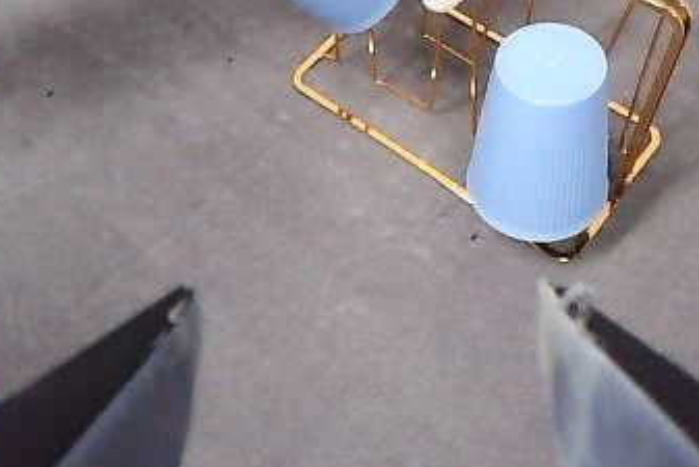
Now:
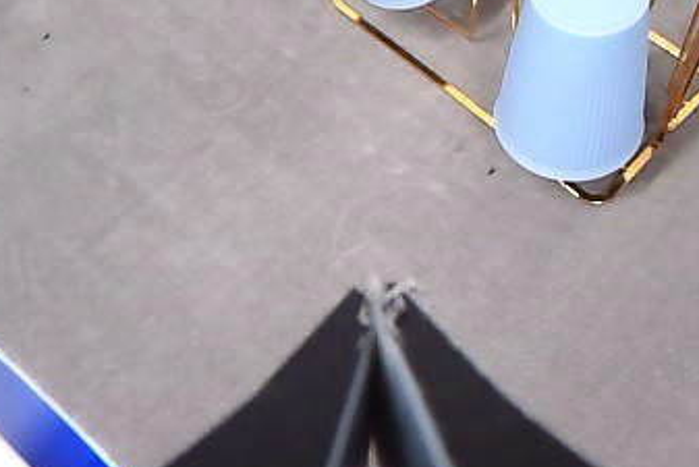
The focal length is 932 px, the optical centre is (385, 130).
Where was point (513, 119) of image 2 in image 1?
[487, 185]
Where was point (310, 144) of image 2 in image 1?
[300, 205]
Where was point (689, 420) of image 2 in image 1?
out of view
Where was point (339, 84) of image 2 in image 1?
[330, 148]
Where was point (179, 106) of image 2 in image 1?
[175, 165]
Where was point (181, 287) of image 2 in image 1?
hidden
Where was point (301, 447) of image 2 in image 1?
on the gripper
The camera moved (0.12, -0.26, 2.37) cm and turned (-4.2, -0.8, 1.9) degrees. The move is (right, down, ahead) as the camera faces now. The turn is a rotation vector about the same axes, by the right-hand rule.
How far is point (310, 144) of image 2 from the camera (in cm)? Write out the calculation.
Match in image 1: (300, 205)
Lens distortion: small
With the camera's turn undone = (300, 205) rotated by (4.2, 0.8, -1.9) degrees = (315, 139)
Disparity in x = 315 − 310 = 5 px, too small to triangulate
Depth by eye ≈ 56.1 cm
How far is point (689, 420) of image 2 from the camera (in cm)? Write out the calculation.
Match in image 1: out of view, so can't triangulate
Depth by eye ≈ 47.5 cm
